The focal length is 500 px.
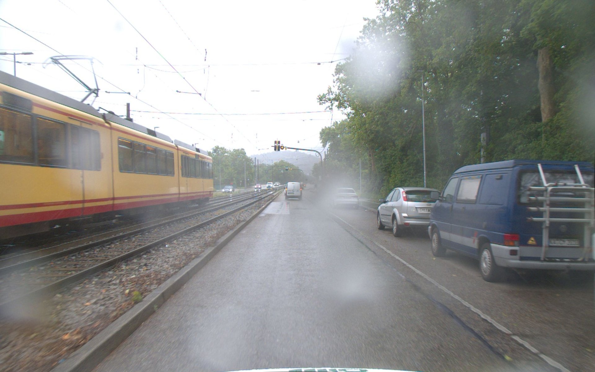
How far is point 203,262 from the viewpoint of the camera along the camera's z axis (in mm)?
9266

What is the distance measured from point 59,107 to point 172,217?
10.4 metres

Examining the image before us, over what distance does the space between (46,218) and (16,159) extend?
179cm

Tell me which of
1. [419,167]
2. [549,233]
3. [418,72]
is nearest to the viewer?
[549,233]

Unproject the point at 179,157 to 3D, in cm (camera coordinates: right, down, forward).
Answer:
(-645, -129, 2620)

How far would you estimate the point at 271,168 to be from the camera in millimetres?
58845

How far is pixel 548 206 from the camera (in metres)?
7.52

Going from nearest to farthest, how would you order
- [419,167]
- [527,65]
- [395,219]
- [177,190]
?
[395,219], [527,65], [177,190], [419,167]

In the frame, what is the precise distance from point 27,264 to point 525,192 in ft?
28.3

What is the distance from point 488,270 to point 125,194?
43.0ft

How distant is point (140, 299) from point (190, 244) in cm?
646

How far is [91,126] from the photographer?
14821 mm

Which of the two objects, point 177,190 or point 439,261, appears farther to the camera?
point 177,190

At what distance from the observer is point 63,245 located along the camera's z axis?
11949 millimetres

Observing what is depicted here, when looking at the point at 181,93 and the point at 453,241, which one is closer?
the point at 453,241

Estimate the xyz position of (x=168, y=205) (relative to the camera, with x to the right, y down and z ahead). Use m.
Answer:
(-6.75, 1.05, 25.25)

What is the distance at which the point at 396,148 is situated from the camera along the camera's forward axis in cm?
4392

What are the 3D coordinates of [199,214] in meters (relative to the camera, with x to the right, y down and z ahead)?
(-5.15, 1.53, 25.09)

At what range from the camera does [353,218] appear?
23831 millimetres

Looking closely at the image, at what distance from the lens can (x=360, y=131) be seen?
5294 centimetres

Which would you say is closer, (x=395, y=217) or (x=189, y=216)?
(x=395, y=217)

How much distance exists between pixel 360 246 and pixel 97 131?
344 inches

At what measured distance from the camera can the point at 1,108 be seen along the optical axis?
10.2 metres
